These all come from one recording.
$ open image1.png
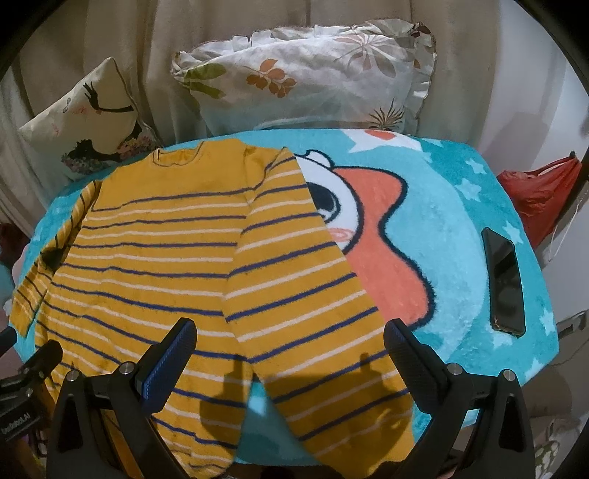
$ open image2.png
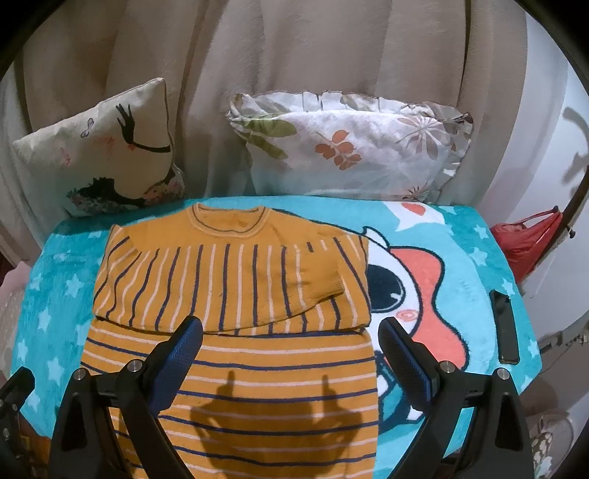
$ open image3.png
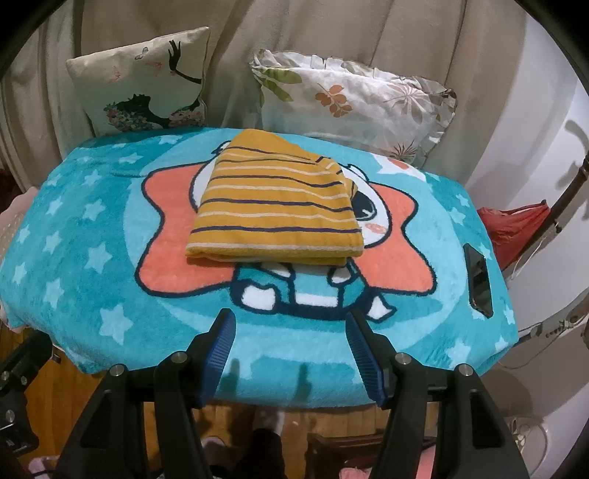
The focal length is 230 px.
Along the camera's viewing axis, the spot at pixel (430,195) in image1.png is 277 mm out.
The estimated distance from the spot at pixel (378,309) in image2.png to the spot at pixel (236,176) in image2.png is 372 mm.
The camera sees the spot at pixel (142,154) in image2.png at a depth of 271 mm.
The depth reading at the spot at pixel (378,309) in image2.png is 297 mm.
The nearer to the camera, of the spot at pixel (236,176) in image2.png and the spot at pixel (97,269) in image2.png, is the spot at pixel (97,269) in image2.png.
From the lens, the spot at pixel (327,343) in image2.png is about 260 mm away.
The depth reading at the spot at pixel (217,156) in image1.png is 335 mm.
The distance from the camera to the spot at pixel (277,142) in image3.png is 402 mm.
